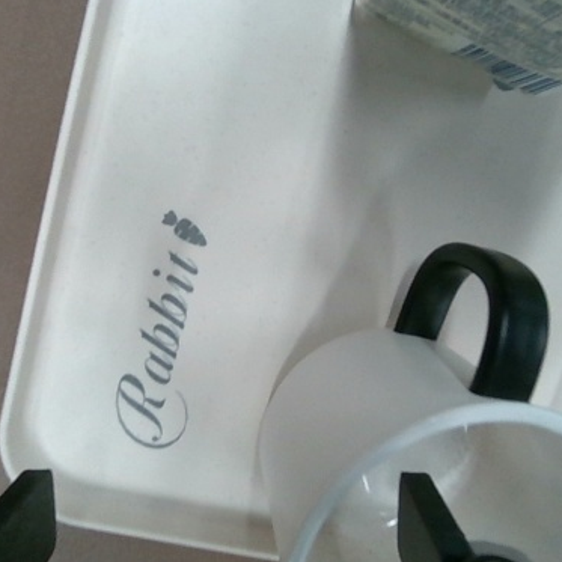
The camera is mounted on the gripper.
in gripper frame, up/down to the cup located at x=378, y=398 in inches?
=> up 1.3 in
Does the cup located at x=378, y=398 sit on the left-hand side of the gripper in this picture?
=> no
